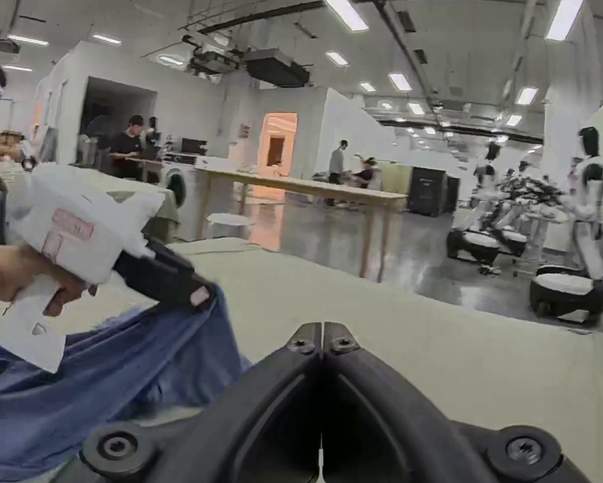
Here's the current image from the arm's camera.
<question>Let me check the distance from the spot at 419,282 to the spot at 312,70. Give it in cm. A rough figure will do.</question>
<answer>718 cm.</answer>
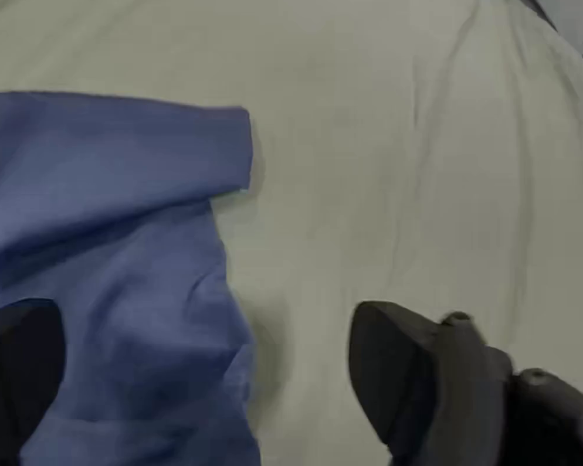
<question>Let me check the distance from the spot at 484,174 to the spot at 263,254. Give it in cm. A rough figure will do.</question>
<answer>18 cm.</answer>
